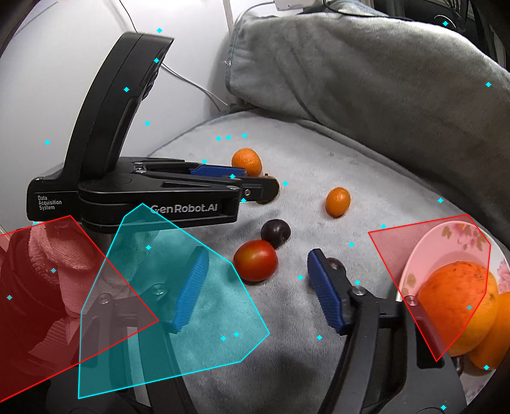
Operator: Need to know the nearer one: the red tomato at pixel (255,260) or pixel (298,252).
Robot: red tomato at pixel (255,260)
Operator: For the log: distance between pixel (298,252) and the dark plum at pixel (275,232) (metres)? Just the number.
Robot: 0.026
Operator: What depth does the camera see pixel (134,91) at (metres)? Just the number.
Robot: 0.067
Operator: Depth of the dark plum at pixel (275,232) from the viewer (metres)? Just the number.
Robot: 0.156
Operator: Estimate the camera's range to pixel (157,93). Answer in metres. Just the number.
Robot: 0.281
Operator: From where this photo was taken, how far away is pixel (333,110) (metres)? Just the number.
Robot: 0.255
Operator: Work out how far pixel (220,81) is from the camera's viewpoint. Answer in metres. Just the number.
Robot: 0.351
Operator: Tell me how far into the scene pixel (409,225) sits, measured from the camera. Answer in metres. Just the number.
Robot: 0.151
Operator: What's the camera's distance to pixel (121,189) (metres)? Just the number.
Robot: 0.068
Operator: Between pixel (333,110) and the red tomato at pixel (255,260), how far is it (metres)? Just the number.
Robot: 0.244
